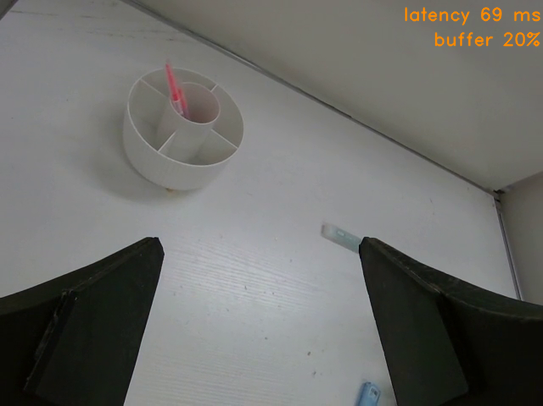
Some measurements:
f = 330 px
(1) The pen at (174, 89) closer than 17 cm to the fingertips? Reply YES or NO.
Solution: NO
